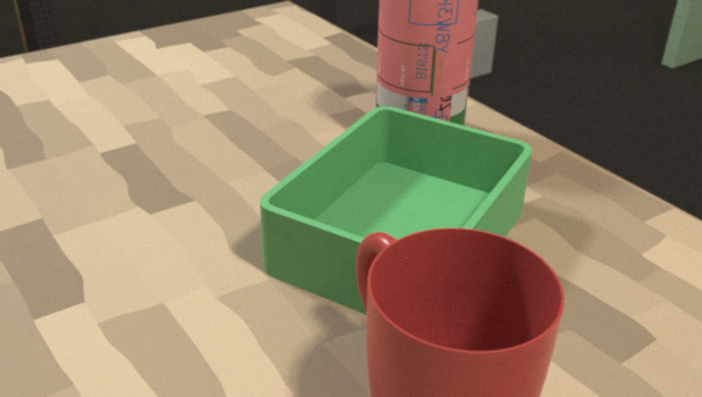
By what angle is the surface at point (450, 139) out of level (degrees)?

90 deg

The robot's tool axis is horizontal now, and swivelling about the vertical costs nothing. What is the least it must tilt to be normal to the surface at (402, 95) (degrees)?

0 deg

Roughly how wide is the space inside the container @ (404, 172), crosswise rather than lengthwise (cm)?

10.1cm

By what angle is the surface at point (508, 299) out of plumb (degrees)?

2 deg

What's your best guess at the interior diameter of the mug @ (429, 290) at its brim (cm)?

7.4cm

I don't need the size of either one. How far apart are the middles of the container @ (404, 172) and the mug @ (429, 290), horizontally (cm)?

14.3cm

